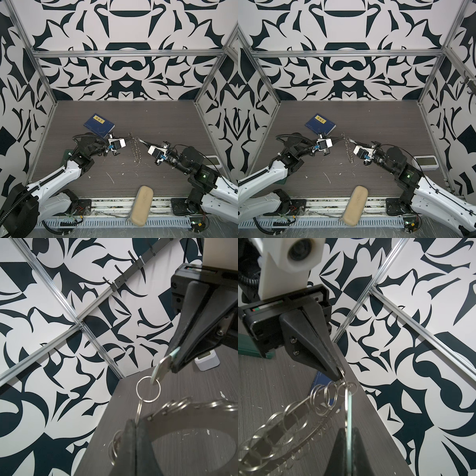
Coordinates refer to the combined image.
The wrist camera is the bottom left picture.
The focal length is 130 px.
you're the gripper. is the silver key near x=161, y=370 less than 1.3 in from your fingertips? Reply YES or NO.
NO.

